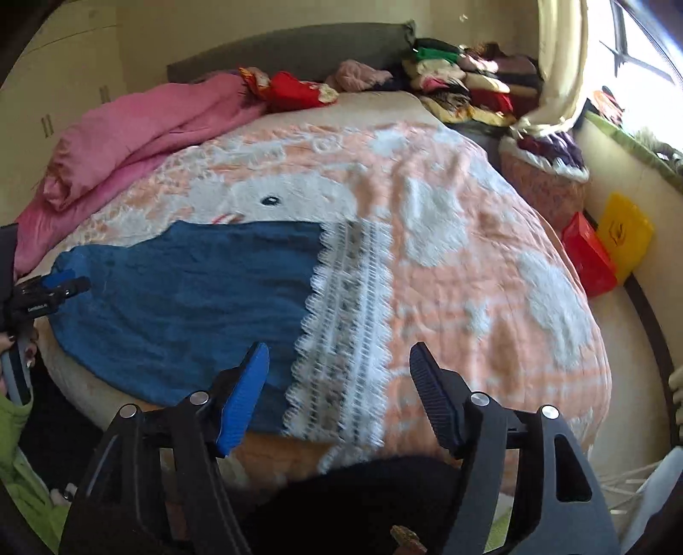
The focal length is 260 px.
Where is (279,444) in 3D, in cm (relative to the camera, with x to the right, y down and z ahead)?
(-4.5, 12.5, 16.9)

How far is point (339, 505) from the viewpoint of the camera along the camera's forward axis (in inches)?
4.84

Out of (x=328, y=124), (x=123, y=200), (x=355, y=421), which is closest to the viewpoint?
(x=355, y=421)

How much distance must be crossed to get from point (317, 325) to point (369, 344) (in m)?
0.04

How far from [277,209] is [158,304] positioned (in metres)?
0.20

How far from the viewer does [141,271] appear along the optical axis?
264 millimetres

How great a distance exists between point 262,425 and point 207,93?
3.643 ft

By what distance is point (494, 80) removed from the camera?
1026mm

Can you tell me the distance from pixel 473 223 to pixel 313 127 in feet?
1.76

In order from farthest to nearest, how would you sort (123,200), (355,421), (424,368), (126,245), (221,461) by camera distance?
(123,200), (126,245), (221,461), (355,421), (424,368)

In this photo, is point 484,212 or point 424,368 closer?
point 424,368

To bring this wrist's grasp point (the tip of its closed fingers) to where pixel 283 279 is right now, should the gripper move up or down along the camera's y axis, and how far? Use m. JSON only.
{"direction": "up", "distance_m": 0.037}

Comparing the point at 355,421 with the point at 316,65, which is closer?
the point at 355,421

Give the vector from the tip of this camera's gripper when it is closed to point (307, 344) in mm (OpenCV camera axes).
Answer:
(-24, 12, 64)

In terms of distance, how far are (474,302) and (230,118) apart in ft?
3.54

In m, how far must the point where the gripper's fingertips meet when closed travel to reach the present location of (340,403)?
0.05

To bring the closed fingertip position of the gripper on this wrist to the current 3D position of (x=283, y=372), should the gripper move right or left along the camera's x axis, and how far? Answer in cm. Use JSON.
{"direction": "left", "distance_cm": 4.2}

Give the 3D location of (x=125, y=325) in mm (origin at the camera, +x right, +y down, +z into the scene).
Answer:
(-233, 49, 213)

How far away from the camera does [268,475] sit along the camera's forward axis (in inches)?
6.53

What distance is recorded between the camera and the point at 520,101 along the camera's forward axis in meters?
1.03

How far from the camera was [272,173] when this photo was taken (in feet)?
1.43

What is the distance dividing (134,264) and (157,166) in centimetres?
59.9

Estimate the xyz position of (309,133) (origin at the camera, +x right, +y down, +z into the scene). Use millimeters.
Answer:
(-78, -384, 609)

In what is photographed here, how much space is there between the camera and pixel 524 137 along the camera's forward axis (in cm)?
100.6

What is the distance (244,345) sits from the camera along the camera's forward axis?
20.0cm

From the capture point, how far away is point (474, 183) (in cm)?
36.2

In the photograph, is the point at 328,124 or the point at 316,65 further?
the point at 316,65
